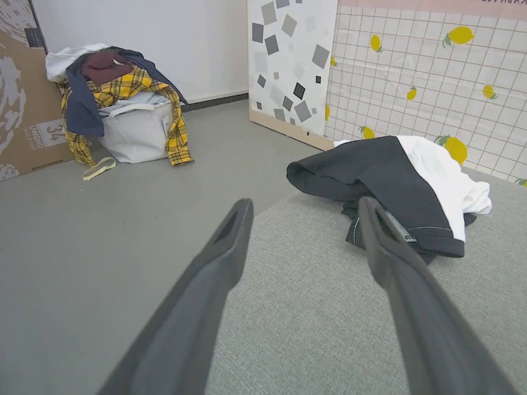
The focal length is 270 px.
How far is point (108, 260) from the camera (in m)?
0.716
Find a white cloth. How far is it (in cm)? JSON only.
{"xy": [57, 61], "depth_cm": 89.4}
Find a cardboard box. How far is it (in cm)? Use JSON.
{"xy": [4, 135], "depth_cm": 93.9}
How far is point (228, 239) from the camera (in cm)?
8.9
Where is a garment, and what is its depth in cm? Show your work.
Location: (104, 66)
Endpoints: (82, 74), (123, 58)
Apparent size = sqrt((123 - 82)**2 + (74 - 58)**2) = 44 px
Actual size ~ 15.1 cm
Depth = focal length * actual size / apparent size = 270 * 15.1 / 44 = 92.7 cm
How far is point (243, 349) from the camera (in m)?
0.215
